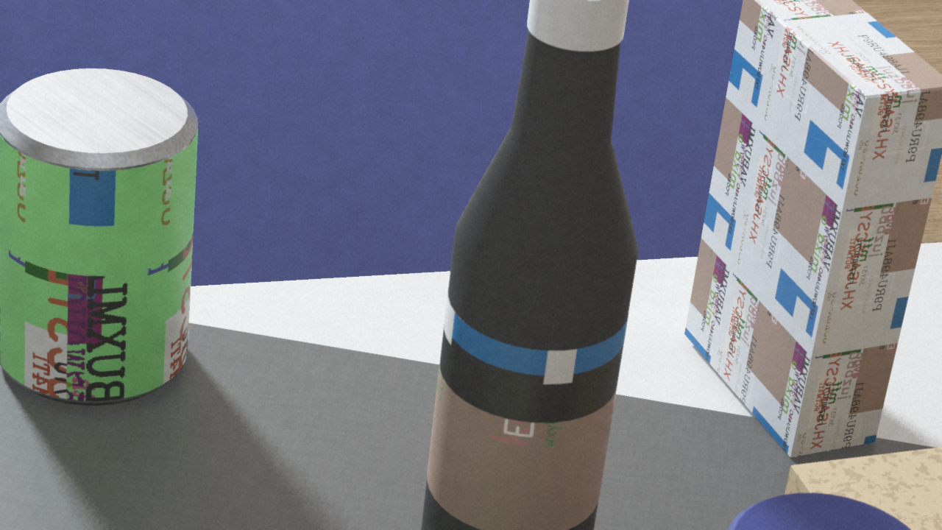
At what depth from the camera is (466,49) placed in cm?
132.4

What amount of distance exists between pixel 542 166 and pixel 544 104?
2.0 centimetres

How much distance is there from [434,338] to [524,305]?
0.225 meters

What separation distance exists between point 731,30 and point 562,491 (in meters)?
0.624

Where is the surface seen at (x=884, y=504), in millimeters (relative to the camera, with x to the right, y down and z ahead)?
(140, 81, 801)

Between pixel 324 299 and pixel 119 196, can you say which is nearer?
pixel 119 196

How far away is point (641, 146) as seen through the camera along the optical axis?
139.1 cm

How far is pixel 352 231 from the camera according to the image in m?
1.368

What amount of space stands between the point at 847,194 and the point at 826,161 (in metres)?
0.016

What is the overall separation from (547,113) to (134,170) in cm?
18.8

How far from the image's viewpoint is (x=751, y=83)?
0.910 metres

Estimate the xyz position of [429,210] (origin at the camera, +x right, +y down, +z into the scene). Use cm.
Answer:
(-2.4, -3.1, 137.5)

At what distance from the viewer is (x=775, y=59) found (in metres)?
0.891

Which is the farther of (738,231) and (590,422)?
(738,231)

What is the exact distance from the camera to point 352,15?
1294 millimetres

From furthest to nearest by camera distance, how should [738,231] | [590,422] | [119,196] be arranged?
1. [738,231]
2. [119,196]
3. [590,422]

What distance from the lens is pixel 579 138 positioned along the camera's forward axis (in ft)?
2.406

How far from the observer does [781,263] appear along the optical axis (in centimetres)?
90.6

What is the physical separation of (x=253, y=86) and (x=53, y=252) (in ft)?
1.468

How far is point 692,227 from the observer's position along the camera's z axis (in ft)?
4.697

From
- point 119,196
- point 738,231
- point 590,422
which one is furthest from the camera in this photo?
point 738,231

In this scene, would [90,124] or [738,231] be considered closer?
[90,124]

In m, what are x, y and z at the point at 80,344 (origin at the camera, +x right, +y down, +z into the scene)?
(-0.145, 0.029, 0.883)
